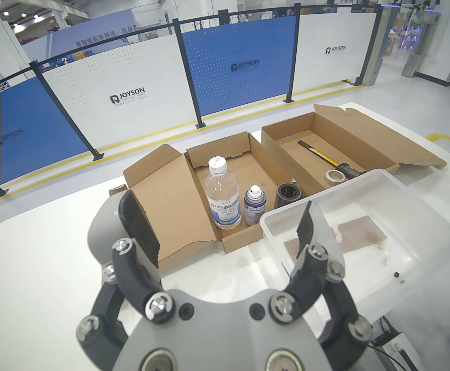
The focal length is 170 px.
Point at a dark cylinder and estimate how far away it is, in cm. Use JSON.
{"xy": [288, 192], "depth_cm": 37.5}
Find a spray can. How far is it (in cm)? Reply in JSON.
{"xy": [255, 197], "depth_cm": 32.8}
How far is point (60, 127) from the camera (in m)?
1.886
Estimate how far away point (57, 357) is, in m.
0.266
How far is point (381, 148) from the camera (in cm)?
43.0
